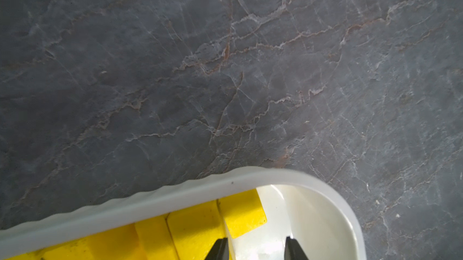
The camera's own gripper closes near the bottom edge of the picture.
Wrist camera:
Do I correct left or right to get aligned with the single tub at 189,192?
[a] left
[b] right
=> a
